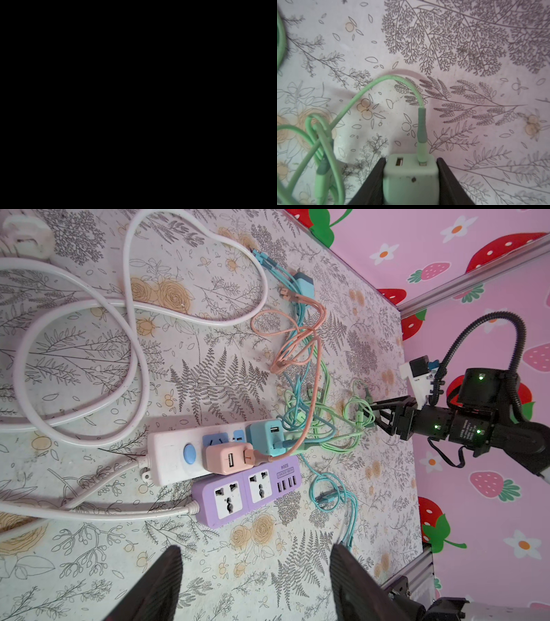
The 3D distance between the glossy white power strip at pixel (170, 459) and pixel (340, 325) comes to 464 mm.
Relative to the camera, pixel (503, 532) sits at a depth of 635 mm.
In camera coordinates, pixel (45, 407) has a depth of 190 mm.
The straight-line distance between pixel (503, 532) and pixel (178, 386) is 857 mm.
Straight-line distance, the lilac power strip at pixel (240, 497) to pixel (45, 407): 211 mm.
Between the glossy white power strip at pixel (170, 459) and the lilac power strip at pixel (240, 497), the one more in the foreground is the glossy white power strip.
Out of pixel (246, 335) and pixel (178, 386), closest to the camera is pixel (178, 386).
